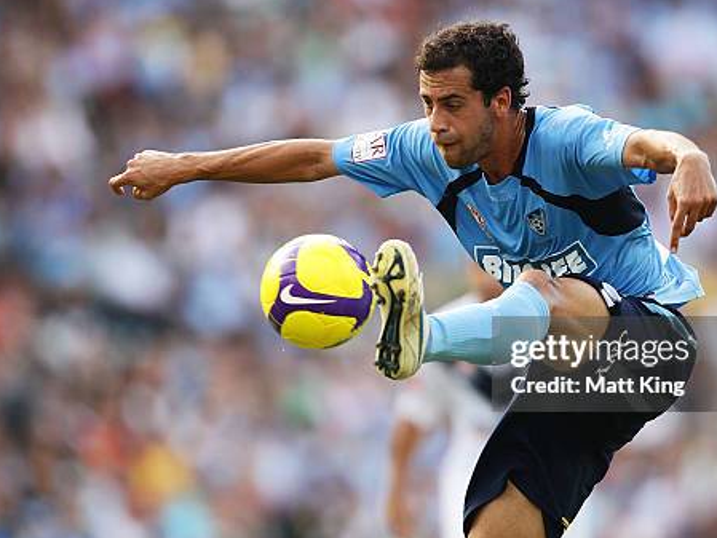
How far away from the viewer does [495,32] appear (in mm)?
11389

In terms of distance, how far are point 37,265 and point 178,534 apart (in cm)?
230

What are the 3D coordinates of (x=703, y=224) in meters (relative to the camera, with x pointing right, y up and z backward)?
(2.39, 0.31, -21.50)

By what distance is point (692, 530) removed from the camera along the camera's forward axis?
2007 centimetres

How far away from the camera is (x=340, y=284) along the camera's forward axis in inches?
401

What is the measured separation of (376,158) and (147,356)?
886 cm

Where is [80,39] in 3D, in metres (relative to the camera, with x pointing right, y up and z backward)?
(-1.96, 1.62, -21.96)

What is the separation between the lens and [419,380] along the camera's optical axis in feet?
54.9

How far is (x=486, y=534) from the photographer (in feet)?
35.9

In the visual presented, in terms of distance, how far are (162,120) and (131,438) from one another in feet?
8.62

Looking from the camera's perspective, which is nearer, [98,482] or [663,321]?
[663,321]

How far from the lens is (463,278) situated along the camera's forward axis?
68.2 ft

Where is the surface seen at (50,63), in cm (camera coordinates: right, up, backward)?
(-217, 145, -2186)

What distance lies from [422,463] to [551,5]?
4130 mm

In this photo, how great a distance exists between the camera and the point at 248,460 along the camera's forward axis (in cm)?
2028

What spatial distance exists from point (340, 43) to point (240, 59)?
2.41ft

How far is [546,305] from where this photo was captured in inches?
407

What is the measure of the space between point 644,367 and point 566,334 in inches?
23.5

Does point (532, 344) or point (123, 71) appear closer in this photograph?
point (532, 344)

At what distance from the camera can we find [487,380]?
52.8ft

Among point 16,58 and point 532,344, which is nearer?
point 532,344
